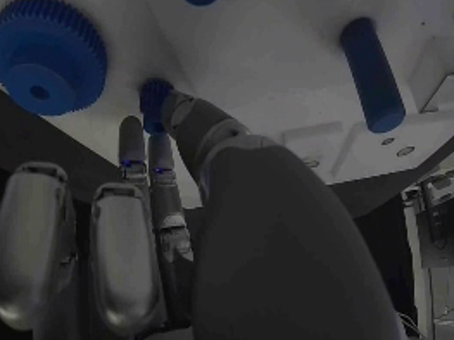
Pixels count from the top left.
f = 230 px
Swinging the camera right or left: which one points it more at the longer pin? Right.
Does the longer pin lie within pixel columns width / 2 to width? Yes.
